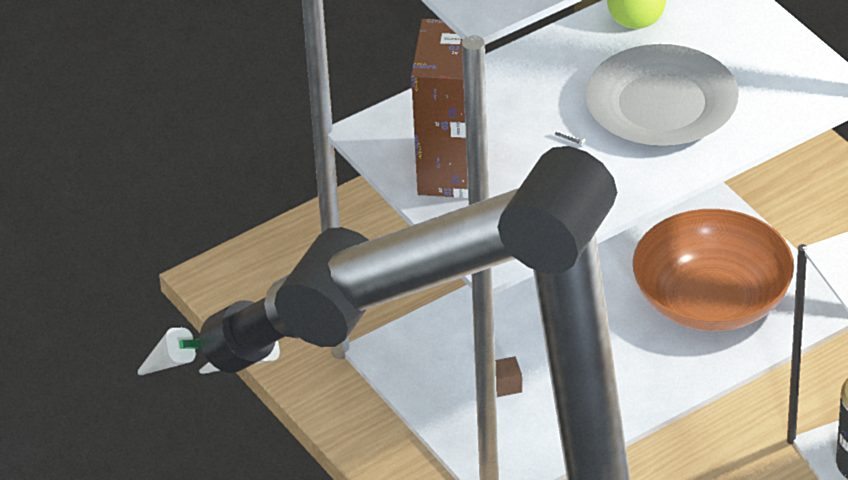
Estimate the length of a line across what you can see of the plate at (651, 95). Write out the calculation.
Actual size ≈ 15.6 cm
Edges: (585, 95), (738, 95)
Apparent size = 738 - 585 = 153 px
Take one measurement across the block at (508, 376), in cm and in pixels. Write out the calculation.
Actual size ≈ 3.8 cm
Edges: (507, 358), (509, 394)
Apparent size = sqrt((509 - 507)^2 + (394 - 358)^2) = 36 px
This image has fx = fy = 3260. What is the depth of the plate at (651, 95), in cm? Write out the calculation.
Depth = focal length * actual size / apparent size = 3260 * 15.6 / 153 = 332.4 cm
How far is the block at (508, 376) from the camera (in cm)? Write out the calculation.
Depth = focal length * actual size / apparent size = 3260 * 3.8 / 36 = 344.1 cm
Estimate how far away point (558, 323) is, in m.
2.848
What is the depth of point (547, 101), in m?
3.342
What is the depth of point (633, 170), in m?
3.262
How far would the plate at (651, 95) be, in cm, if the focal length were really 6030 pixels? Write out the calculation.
Depth = focal length * actual size / apparent size = 6030 * 15.6 / 153 = 614.8 cm
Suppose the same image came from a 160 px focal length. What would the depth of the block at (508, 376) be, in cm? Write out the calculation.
Depth = focal length * actual size / apparent size = 160 * 3.8 / 36 = 16.9 cm
